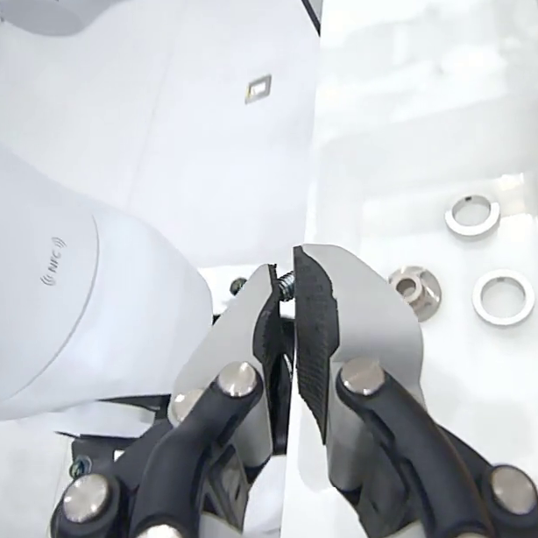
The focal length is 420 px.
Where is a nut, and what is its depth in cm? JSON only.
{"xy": [417, 291], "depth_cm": 38.0}
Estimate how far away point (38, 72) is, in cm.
280.9
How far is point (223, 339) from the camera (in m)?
0.100
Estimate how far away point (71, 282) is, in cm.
33.4
